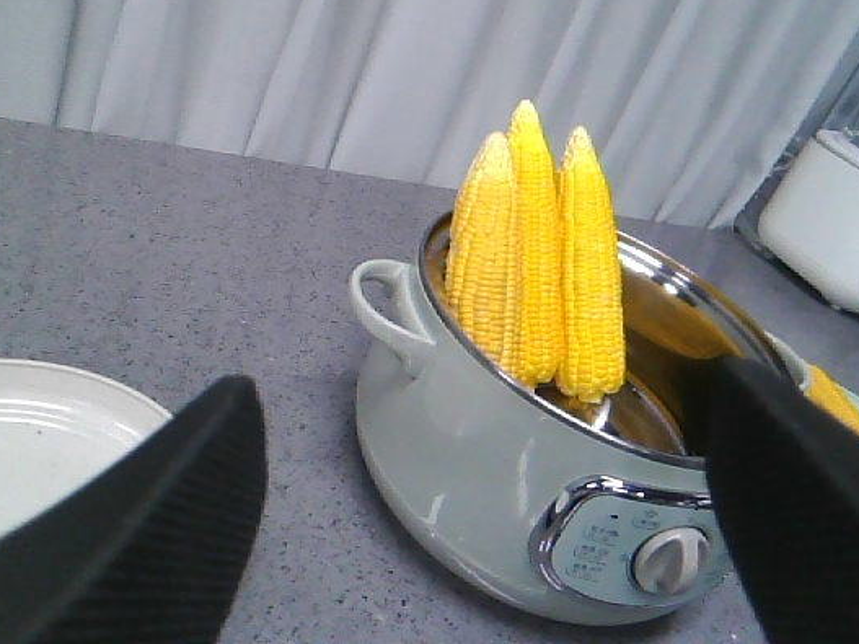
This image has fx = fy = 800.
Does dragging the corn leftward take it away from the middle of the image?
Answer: No
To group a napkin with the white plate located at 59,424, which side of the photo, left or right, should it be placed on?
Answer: Left
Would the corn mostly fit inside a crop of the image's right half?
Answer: Yes
